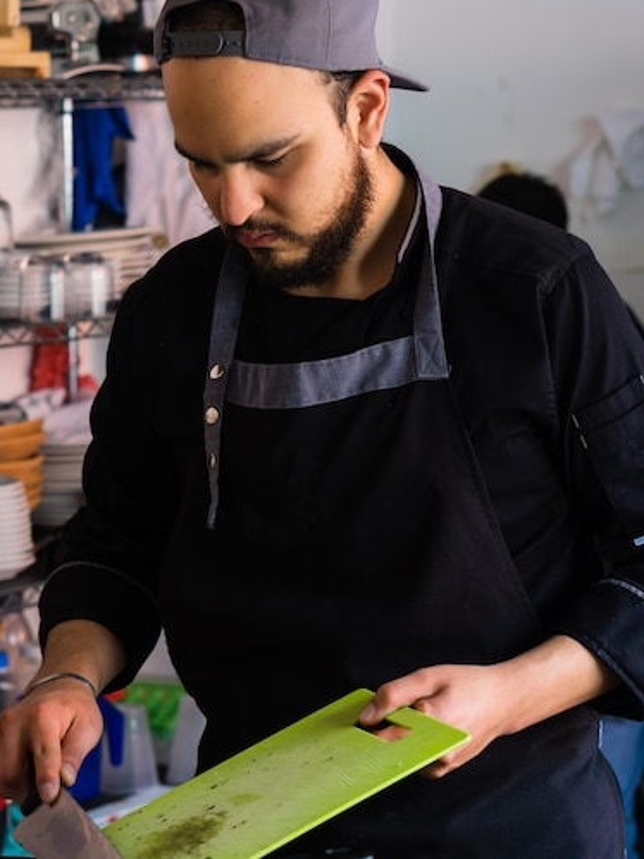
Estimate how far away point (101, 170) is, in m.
3.598
